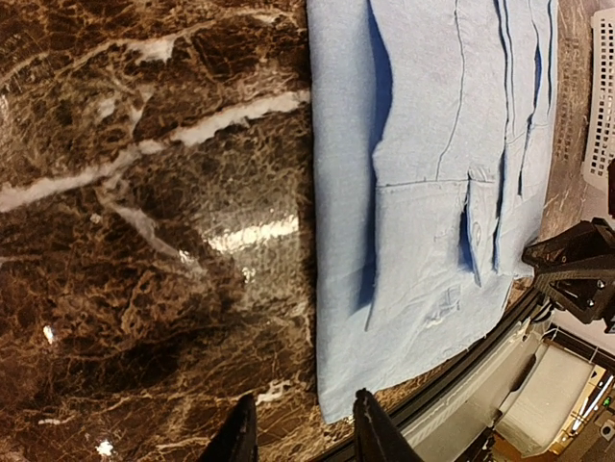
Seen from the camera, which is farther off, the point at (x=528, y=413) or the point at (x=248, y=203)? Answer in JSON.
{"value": "point at (x=528, y=413)"}
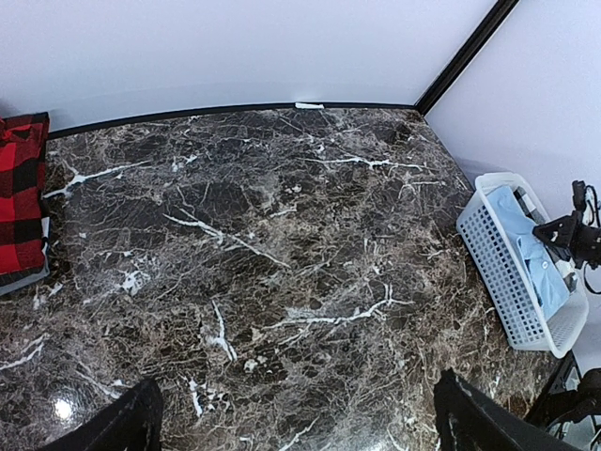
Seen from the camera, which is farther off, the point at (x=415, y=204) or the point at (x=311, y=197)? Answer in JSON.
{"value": "point at (x=415, y=204)"}
